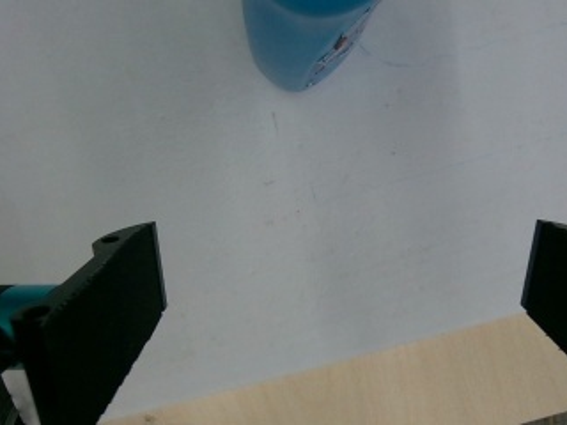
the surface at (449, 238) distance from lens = 0.272m.
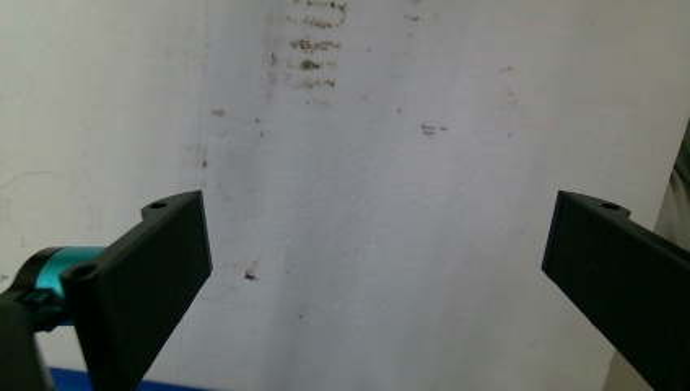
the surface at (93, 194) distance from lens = 0.216m.
